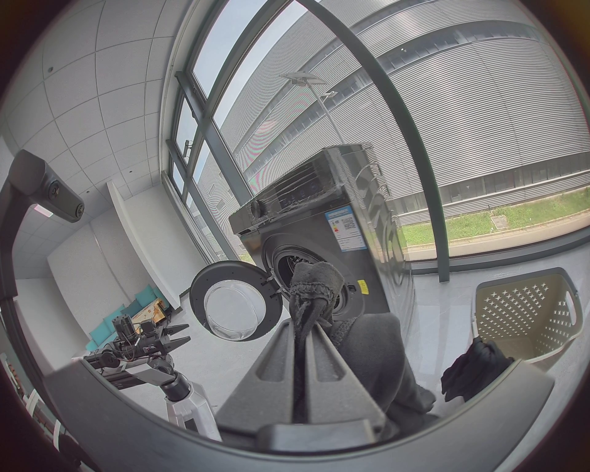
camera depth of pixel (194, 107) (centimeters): 129.5
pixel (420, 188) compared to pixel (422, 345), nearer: pixel (422, 345)
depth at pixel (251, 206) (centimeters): 52.8
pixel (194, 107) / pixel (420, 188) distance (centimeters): 223.7
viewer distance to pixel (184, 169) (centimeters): 244.7
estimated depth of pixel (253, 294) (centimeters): 70.3
